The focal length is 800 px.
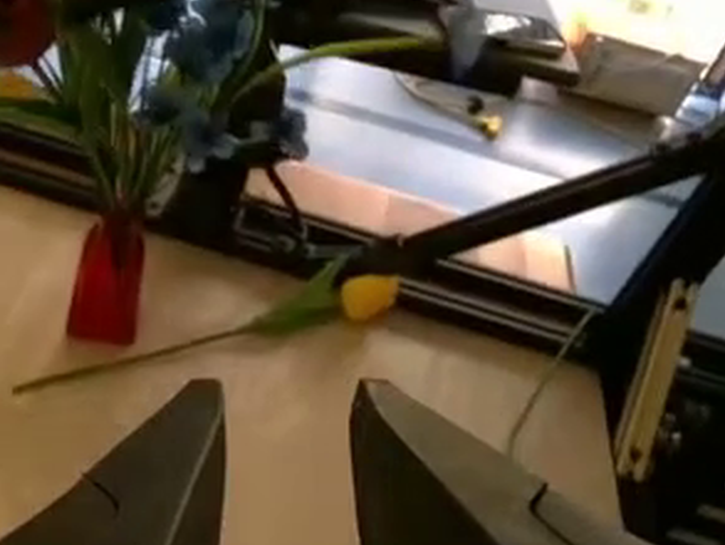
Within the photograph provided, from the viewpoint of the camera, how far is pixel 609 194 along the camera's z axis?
0.630 m

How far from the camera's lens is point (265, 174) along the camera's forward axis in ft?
2.570

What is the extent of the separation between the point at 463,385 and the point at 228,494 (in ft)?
0.764

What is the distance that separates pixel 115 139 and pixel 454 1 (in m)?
0.754

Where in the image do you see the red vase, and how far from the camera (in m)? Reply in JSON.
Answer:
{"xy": [110, 286], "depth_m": 0.542}

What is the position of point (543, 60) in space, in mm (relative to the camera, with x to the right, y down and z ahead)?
(215, -261, 1055)

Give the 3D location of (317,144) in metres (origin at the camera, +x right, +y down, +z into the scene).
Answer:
(-0.144, -0.386, 2.460)

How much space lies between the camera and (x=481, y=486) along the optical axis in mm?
78

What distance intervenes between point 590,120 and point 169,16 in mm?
2968

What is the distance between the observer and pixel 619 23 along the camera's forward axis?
347.2 cm

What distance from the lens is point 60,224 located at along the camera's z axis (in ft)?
2.161

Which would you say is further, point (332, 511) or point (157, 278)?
point (157, 278)

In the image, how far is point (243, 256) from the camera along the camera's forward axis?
2.292ft

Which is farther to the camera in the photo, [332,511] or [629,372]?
[629,372]

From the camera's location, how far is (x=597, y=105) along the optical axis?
131.28 inches

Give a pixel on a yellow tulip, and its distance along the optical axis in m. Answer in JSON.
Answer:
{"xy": [372, 293], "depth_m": 0.685}

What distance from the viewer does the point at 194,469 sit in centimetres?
7.5

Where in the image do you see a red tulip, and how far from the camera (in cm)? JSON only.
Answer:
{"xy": [13, 13], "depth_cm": 32.1}

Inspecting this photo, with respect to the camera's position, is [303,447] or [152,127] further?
[303,447]

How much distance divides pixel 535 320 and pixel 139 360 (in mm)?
355
